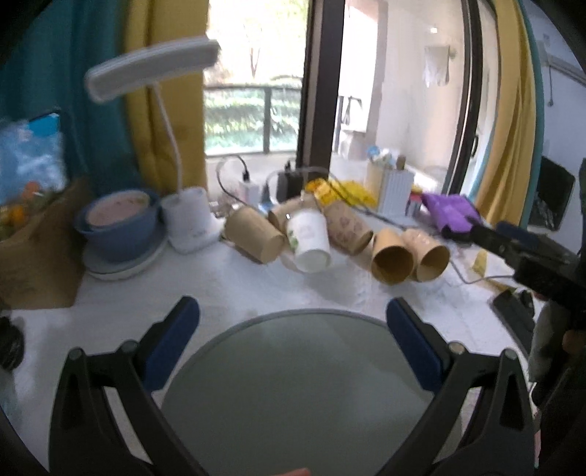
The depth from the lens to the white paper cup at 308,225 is 342mm.
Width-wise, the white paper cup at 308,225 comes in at 59mm.
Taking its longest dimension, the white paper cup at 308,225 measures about 103mm.
